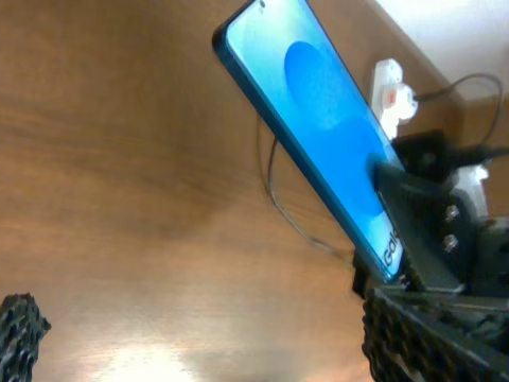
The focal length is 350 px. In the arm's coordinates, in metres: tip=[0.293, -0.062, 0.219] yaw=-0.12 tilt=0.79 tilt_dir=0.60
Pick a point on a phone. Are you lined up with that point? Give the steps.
Phone: pixel (274, 48)
Going straight down, the gripper lands at: (32, 238)
Gap right in the picture ≈ 0.057 m
Gap up in the picture ≈ 0.100 m
Picture right, in the arm's axes = (cos(yaw), sin(yaw)) = (cos(-0.12), sin(-0.12)) = (0.993, -0.120)
Picture up, in the arm's axes = (-sin(yaw), cos(yaw)) = (0.120, 0.993)
Move = gap right × picture right + gap up × picture up = 0.057 × (0.993, -0.120) + 0.100 × (0.120, 0.993) = (0.069, 0.092) m
New position = tip + move = (0.293, -0.062) + (0.069, 0.092) = (0.362, 0.030) m
Distance to move = √(0.069² + 0.092²) = 0.115 m
Lined up (within 0.02 m)? 0.115 ≥ 0.02, so no
